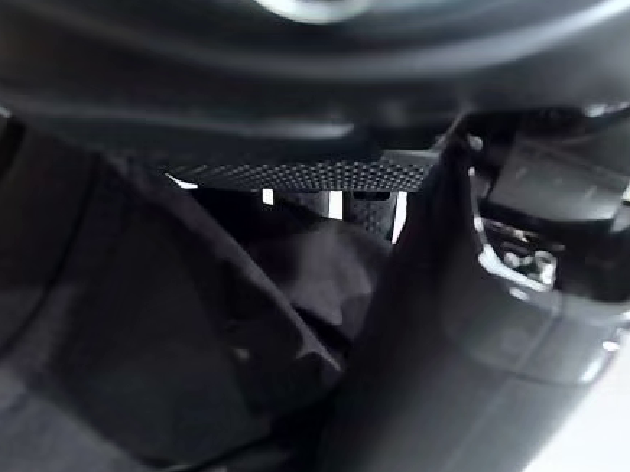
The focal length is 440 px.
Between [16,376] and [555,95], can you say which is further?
[16,376]

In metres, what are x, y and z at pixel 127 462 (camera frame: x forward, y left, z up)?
(0.108, 0.046, -0.056)

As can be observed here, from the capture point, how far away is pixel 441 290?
70mm

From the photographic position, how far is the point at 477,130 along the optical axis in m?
0.063

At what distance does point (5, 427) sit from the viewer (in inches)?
4.54

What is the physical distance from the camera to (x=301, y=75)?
57 millimetres

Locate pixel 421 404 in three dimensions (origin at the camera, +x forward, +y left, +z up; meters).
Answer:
(0.080, -0.020, -0.032)

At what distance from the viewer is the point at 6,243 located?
13.6cm

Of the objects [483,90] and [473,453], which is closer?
[483,90]

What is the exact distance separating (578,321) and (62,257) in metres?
0.127

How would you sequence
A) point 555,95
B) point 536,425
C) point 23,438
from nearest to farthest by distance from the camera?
1. point 555,95
2. point 536,425
3. point 23,438

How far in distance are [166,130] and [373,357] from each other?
0.184ft

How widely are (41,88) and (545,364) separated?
3.18 inches

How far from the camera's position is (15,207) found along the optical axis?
13.3cm

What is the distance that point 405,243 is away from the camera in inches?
3.18

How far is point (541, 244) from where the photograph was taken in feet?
0.214

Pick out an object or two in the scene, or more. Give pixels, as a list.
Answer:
- black cloth (116, 403)

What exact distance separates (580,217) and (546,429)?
1.54 inches
